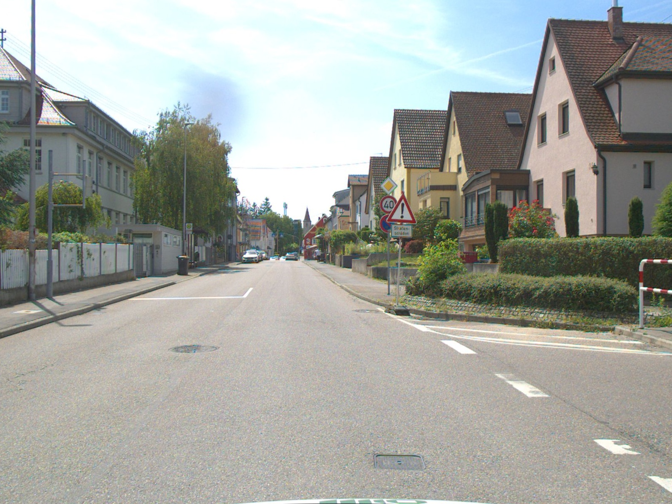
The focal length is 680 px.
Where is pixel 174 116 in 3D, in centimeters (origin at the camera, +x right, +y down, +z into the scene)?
(-1225, -982, 5142)

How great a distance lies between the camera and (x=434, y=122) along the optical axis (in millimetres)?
61222

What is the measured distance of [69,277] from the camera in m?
23.2

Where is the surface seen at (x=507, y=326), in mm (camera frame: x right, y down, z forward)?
(3516, 1459, 13883)

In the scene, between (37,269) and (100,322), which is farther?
(37,269)

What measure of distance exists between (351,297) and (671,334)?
38.8 feet

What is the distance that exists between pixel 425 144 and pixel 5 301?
1801 inches

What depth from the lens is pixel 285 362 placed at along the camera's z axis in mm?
9028

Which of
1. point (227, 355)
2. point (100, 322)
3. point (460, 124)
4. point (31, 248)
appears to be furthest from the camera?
point (460, 124)

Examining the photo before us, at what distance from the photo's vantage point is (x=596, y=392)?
23.8 ft

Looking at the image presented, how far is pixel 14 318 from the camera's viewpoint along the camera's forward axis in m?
14.3

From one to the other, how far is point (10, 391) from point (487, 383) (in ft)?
17.4

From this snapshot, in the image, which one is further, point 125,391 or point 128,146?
point 128,146

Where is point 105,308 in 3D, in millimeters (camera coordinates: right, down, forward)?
(-6303, 1459, 18539)

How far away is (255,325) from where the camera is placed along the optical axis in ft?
44.2

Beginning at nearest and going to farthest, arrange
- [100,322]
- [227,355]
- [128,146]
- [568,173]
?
[227,355]
[100,322]
[568,173]
[128,146]

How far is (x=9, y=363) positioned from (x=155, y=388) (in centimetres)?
337

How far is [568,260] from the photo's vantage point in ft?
64.2

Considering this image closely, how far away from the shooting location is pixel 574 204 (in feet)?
89.8

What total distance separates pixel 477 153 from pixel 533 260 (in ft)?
75.9

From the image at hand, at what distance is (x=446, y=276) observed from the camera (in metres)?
18.4

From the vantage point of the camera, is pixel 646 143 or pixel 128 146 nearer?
pixel 646 143

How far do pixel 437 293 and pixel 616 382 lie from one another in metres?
10.3
